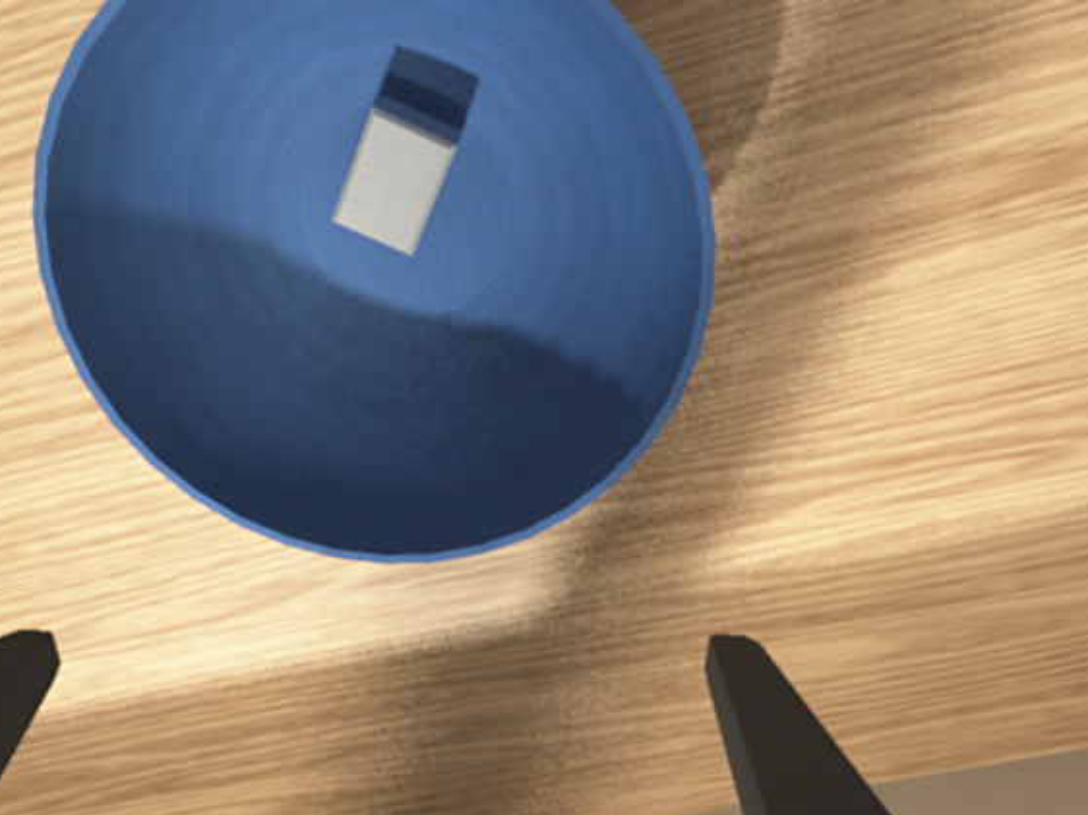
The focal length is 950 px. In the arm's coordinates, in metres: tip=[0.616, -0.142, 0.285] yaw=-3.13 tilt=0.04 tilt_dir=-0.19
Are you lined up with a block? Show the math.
Block: at (395, 175)
Going straight down, the gripper lands at: (490, 165)
Offset right in the picture ≈ -0.025 m
Offset up in the picture ≈ 0.001 m
Picture right, in the arm's axes = (cos(yaw), sin(yaw)) = (cos(-3.13), sin(-3.13)) = (-1.000, -0.012)
Picture up, in the arm's axes = (-sin(yaw), cos(yaw)) = (0.012, -1.000)
Move = offset right × picture right + offset up × picture up = -0.025 × (-1.000, -0.012) + 0.001 × (0.012, -1.000) = (0.025, -0.001) m
New position = tip + move = (0.616, -0.142) + (0.025, -0.001) = (0.641, -0.143) m
Distance to move = √(0.025² + (-0.001)²) = 0.025 m
Lined up (within 0.02 m)? 0.025 ≥ 0.02, so no
